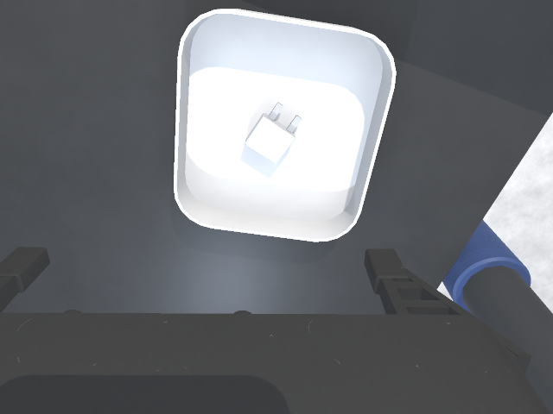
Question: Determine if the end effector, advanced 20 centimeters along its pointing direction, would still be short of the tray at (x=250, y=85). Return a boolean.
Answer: True

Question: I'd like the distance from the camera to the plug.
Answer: 39.8 centimeters.

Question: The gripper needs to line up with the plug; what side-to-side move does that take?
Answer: Right: 2.0 centimeters.

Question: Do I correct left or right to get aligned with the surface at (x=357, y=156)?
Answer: Right.

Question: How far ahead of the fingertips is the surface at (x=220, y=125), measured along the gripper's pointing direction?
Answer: 29.0 centimeters.

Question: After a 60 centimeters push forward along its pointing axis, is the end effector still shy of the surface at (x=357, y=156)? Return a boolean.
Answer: False

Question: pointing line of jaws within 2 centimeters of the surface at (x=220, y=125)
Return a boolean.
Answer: False

